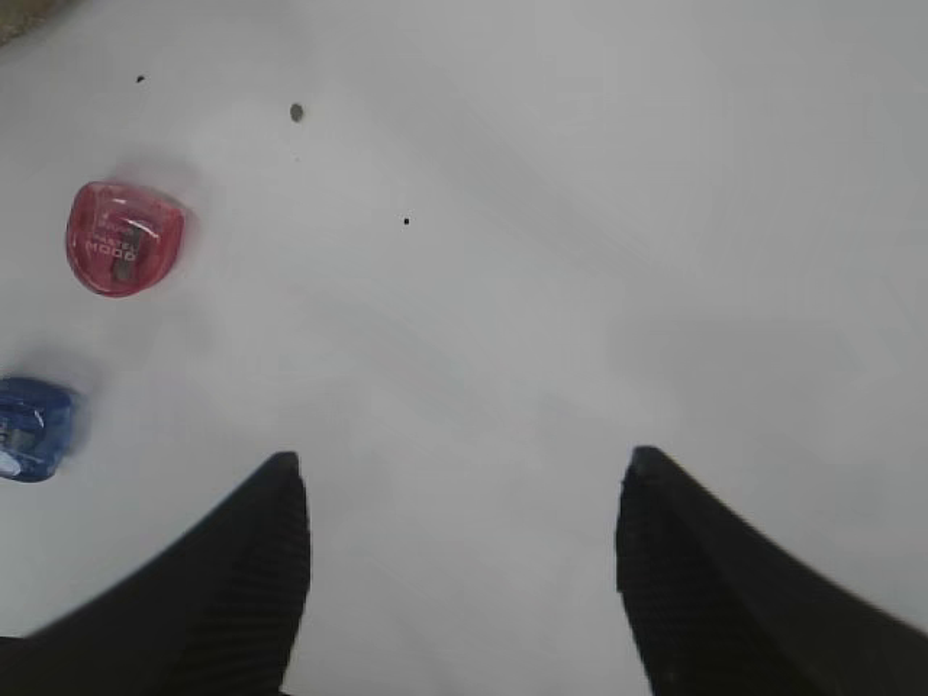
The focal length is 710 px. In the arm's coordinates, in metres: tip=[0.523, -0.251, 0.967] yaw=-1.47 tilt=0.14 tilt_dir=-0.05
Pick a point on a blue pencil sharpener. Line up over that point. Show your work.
Blue pencil sharpener: at (36, 409)
Going straight down, the gripper lands at: (443, 260)
Gap right in the image ≈ -0.157 m
Gap up in the image ≈ -0.052 m
Image right, in the arm's axes = (cos(yaw), sin(yaw)) = (cos(-1.47), sin(-1.47)) = (0.101, -0.995)
Image up, in the arm's axes = (-sin(yaw), cos(yaw)) = (0.995, 0.101)
Move = gap right · image right + gap up · image up = -0.157 · (0.101, -0.995) + (-0.052) · (0.995, 0.101) = (-0.068, 0.151) m
New position = tip + move = (0.523, -0.251) + (-0.068, 0.151) = (0.455, -0.100) m
Length of the move = √((-0.068)² + 0.151²) = 0.166 m
Lined up already (within 0.02 m)? 0.166 ≥ 0.02, so no
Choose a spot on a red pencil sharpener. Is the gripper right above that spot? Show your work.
Red pencil sharpener: at (123, 228)
Going straight down, the gripper lands at: (443, 260)
Gap right in the image ≈ -0.117 m
Gap up in the image ≈ 0.016 m
Image right, in the arm's axes = (cos(yaw), sin(yaw)) = (cos(-1.47), sin(-1.47)) = (0.101, -0.995)
Image up, in the arm's axes = (-sin(yaw), cos(yaw)) = (0.995, 0.101)
Move = gap right · image right + gap up · image up = -0.117 · (0.101, -0.995) + 0.016 · (0.995, 0.101) = (0.004, 0.118) m
New position = tip + move = (0.523, -0.251) + (0.004, 0.118) = (0.527, -0.133) m
Length of the move = √(0.004² + 0.118²) = 0.118 m
Lined up (within 0.02 m)? 0.118 ≥ 0.02, so no
